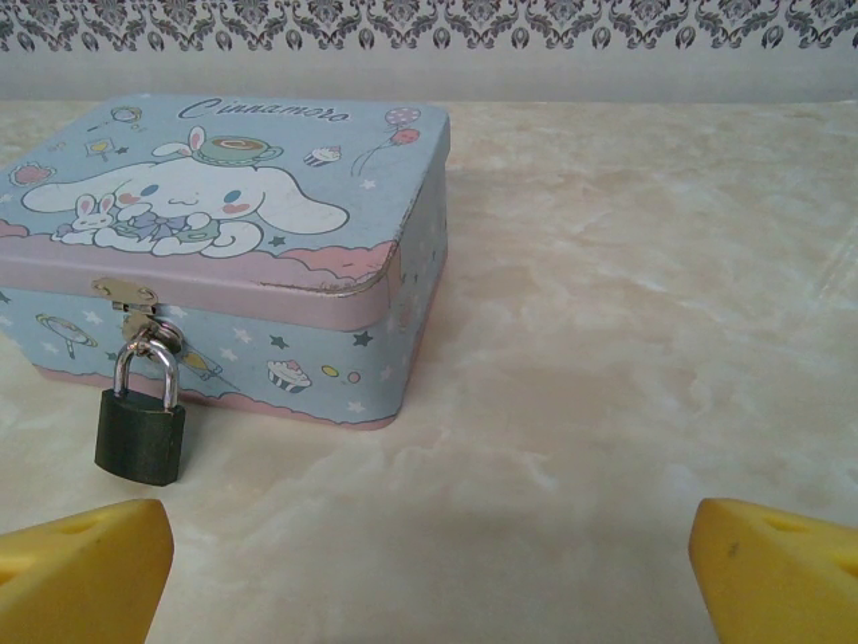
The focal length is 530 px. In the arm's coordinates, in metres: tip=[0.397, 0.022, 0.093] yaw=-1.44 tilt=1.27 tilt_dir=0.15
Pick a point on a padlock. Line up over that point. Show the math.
Padlock: pixel (140, 431)
Where the gripper would land: below the image
Offset right in the image ≈ -0.105 m
Offset up in the image ≈ 0.066 m
Image right, in the arm's axes = (cos(yaw), sin(yaw)) = (cos(-1.44), sin(-1.44)) = (0.130, -0.991)
Image up, in the arm's axes = (-sin(yaw), cos(yaw)) = (0.991, 0.130)
Move = offset right · image right + offset up · image up = -0.105 · (0.130, -0.991) + 0.066 · (0.991, 0.130) = (0.052, 0.113) m
New position = tip + move = (0.397, 0.022) + (0.052, 0.113) = (0.449, 0.135) m
Length of the move = √(0.052² + 0.113²) = 0.124 m
Lined up before moving (within 0.02 m)? 0.124 ≥ 0.02, so no
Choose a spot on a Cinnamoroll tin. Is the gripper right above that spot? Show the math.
Cinnamoroll tin: pixel (228, 227)
Where the gripper would land: below the image
Offset right in the image ≈ -0.067 m
Offset up in the image ≈ 0.109 m
Image right, in the arm's axes = (cos(yaw), sin(yaw)) = (cos(-1.44), sin(-1.44)) = (0.130, -0.991)
Image up, in the arm's axes = (-sin(yaw), cos(yaw)) = (0.991, 0.130)
Move = offset right · image right + offset up · image up = -0.067 · (0.130, -0.991) + 0.109 · (0.991, 0.130) = (0.099, 0.081) m
New position = tip + move = (0.397, 0.022) + (0.099, 0.081) = (0.496, 0.103) m
Length of the move = √(0.099² + 0.081²) = 0.128 m
Lined up (within 0.02 m)? 0.128 ≥ 0.02, so no
